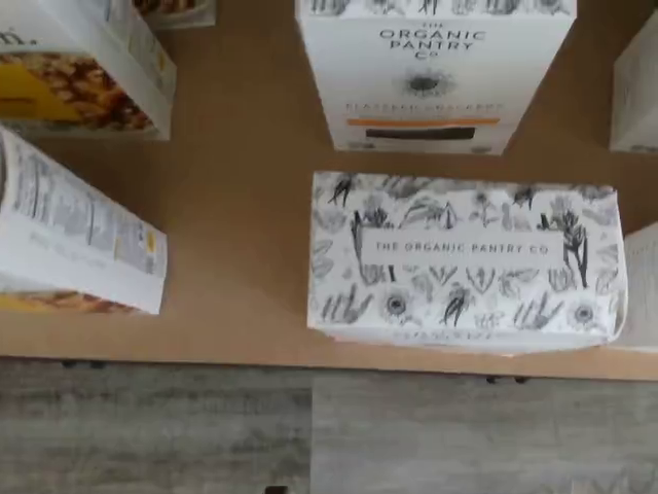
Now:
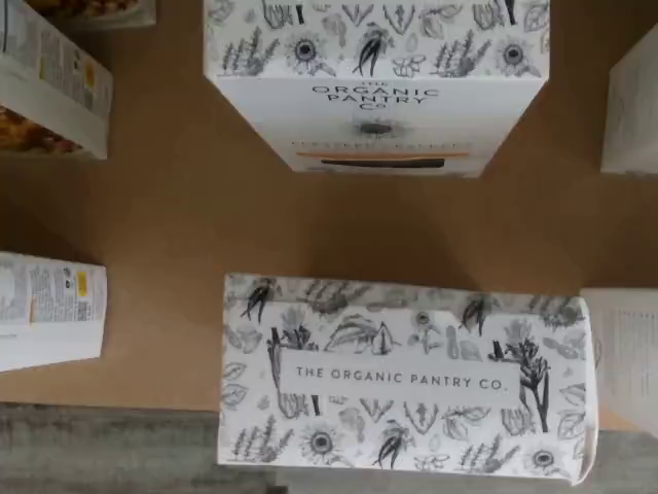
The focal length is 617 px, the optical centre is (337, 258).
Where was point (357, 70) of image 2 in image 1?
[422, 9]
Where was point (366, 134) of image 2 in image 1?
[414, 91]
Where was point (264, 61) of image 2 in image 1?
[346, 3]
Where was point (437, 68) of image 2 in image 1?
[487, 8]
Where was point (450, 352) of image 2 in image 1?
[505, 224]
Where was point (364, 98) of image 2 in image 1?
[421, 44]
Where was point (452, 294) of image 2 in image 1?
[504, 184]
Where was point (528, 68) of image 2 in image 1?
[560, 7]
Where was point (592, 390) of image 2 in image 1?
[623, 257]
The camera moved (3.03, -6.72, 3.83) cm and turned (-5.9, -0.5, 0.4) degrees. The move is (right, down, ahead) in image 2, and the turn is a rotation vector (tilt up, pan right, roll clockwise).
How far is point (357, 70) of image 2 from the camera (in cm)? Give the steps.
Match in image 1: (422, 9)
Lens distortion: small
Without the rotation = (422, 9) rotated by (5.9, 0.5, -0.4) degrees = (430, -69)
Shift in y = -69 - 70 = -139 px
Pixels from centre = -69 - 258 = -327 px
Depth = (focal length · move down - pixels from centre · move ahead) / shift = (617 · (-6.72) - (-327) · 3.83) / (-139) = (-4146.24 - (-1252.41)) / (-139) = -2893.83 / (-139) = 20.8 cm
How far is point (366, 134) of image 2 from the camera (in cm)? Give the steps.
Match in image 1: (414, 91)
Lens distortion: small
Without the rotation = (414, 91) rotated by (5.9, 0.5, -0.4) degrees = (421, 20)
Shift in y = 20 - 134 = -114 px
Pixels from centre = 20 - 258 = -238 px
Depth = (focal length · move down - pixels from centre · move ahead) / shift = (617 · (-6.72) - (-238) · 3.83) / (-114) = (-4146.24 - (-911.54)) / (-114) = -3234.7 / (-114) = 28.4 cm
